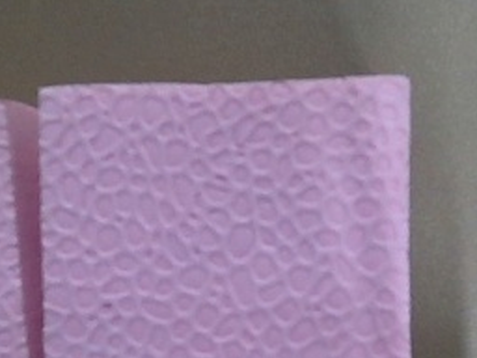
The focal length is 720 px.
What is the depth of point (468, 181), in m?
0.172
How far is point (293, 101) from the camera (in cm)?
11.3
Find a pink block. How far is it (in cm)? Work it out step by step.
Pixel: (226, 220)
Opposite edges: (46, 267), (407, 264)
Size in pixels = √((407 - 46)² + (267 - 264)²) = 361 px
Actual size ≈ 5.9 cm
Depth = focal length × actual size / size in pixels = 720 × 5.9 / 361 = 11.8 cm
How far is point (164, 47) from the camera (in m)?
0.178
